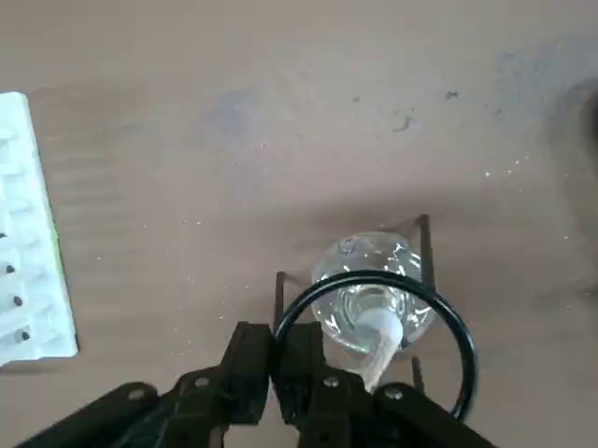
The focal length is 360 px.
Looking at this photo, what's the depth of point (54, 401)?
~12.9 in

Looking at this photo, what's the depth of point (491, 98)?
~9.2 in

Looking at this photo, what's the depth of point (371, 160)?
~9.9 in

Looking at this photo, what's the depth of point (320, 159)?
~10.1 in

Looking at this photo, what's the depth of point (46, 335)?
~12.3 in

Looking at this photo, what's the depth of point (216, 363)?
~11.7 in

